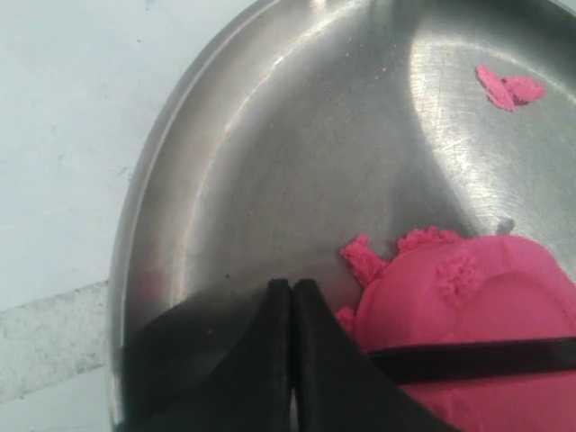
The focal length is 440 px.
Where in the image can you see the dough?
(486, 298)

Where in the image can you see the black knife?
(468, 361)

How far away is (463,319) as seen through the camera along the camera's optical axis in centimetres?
11.2

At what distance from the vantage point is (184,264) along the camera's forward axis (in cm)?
11.9

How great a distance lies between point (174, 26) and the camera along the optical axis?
5.49 inches

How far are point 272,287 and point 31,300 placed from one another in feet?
0.188

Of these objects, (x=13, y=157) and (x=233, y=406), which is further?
(x=13, y=157)

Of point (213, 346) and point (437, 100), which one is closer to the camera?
point (213, 346)

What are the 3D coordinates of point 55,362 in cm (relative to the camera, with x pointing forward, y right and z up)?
(10.4, -5.4, -3.9)

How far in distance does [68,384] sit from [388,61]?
5.49 inches

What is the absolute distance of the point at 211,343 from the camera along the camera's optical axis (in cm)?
11.5

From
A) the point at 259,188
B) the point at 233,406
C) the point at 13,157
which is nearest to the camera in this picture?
the point at 233,406

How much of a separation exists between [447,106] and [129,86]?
112mm

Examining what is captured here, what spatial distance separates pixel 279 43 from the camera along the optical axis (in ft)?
0.475

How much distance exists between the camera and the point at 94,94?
0.125 meters

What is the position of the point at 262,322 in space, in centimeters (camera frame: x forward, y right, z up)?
(9.2, -0.5, -2.6)

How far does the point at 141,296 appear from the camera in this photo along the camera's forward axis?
110 mm

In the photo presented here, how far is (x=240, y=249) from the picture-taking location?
0.126 m
